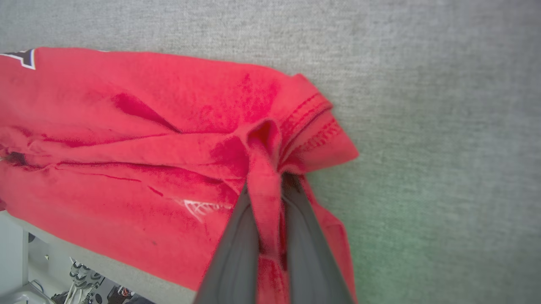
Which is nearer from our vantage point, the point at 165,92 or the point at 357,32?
the point at 357,32

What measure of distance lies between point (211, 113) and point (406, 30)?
0.09 m

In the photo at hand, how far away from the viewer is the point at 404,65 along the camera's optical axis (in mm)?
81

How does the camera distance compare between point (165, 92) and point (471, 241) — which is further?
point (165, 92)

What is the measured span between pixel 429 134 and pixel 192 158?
4.19 inches

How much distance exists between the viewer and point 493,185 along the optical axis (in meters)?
0.08

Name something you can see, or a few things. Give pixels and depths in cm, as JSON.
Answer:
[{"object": "garment", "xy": [140, 139], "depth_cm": 11.6}]

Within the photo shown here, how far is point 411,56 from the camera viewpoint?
0.08 m

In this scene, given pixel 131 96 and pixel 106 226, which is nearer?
pixel 131 96

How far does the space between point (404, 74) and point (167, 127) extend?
11.8 centimetres

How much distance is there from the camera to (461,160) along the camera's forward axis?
0.08 meters

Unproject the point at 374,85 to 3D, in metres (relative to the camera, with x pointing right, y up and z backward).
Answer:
(0.043, 0.027, -0.085)

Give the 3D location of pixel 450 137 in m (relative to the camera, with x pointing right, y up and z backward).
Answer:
(0.072, 0.005, -0.079)

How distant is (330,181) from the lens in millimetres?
94

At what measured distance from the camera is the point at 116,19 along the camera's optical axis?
0.12m

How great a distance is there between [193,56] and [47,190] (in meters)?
0.16

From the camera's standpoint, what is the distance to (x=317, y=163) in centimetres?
9.3

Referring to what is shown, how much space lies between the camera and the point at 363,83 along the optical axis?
86mm
